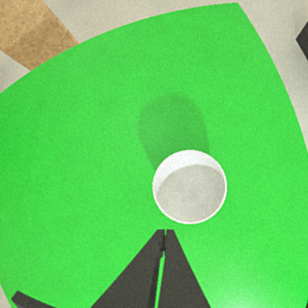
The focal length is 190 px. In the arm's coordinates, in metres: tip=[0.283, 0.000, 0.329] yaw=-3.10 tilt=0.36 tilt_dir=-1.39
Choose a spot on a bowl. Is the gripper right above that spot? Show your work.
Bowl: pixel (189, 186)
Where the gripper would land: (185, 192)
Gap right in the picture ≈ 0.006 m
Gap up in the picture ≈ 0.010 m
Picture right, in the arm's axes = (cos(yaw), sin(yaw)) = (cos(-3.10), sin(-3.10)) = (-0.999, -0.042)
Picture up, in the arm's axes = (-sin(yaw), cos(yaw)) = (0.042, -0.999)
Move = gap right * picture right + gap up * picture up = 0.006 * (-0.999, -0.042) + 0.010 * (0.042, -0.999) = (-0.006, -0.010) m
Target = tip + move = (0.283, 0.000) + (-0.006, -0.010) = (0.277, -0.010) m
Length of the move = sqrt((-0.006)^2 + (-0.010)^2) = 0.012 m
Lined up (within 0.02 m)? 0.012 < 0.02, so yes
